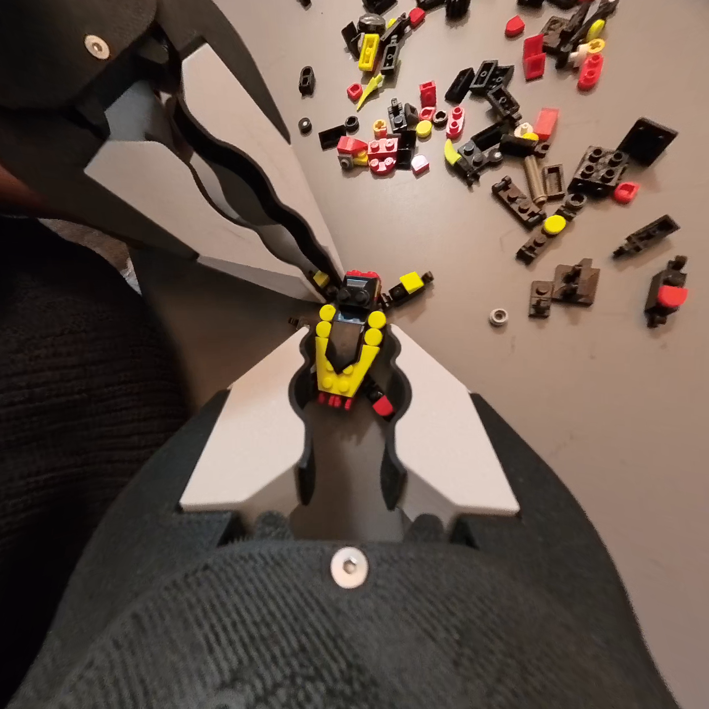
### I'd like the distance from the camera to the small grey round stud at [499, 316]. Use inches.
5.7

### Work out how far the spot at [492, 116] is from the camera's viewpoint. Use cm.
15.9

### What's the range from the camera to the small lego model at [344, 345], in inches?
5.4

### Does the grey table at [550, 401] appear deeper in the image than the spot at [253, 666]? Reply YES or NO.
YES.

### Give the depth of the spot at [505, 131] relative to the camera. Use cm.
15.4

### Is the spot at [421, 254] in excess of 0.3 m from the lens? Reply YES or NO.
NO.

